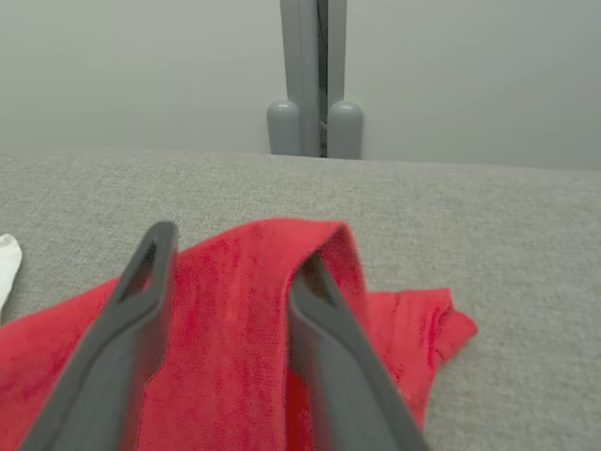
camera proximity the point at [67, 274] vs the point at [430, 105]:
The point at [67, 274].
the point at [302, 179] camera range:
0.264m.
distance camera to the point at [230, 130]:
0.580m.
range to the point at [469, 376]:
0.165m.
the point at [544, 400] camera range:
0.159m.
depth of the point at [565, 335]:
0.178m.
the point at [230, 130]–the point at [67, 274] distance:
0.404m.
